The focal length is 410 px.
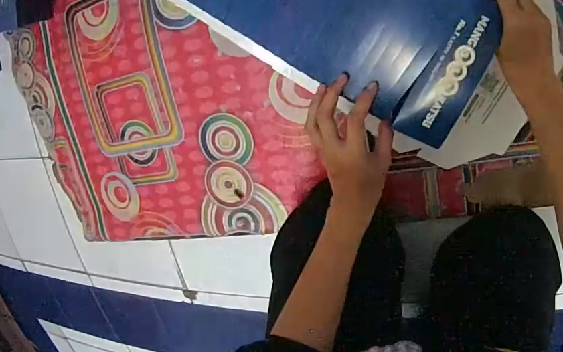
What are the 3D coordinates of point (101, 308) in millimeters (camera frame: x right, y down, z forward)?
(-468, 321, 932)

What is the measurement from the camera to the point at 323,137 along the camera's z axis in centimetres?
41.7

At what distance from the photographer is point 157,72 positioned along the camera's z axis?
0.61m

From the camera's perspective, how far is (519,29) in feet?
1.08

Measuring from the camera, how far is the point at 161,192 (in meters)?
0.70

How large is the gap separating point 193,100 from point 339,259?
0.34 meters

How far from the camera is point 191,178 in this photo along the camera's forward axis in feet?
2.19

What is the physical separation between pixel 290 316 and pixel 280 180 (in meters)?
0.26

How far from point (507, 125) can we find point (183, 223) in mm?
540

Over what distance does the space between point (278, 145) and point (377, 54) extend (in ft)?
0.80

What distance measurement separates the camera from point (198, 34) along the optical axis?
570mm

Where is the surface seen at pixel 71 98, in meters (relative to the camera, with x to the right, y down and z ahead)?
(-0.395, -0.132, 0.680)

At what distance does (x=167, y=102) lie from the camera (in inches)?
24.69

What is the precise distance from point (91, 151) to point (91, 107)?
0.277 ft

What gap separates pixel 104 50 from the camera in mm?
620

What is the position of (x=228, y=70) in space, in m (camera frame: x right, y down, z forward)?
(-0.079, -0.147, 0.574)

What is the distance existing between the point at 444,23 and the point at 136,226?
0.62 m

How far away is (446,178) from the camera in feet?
1.81
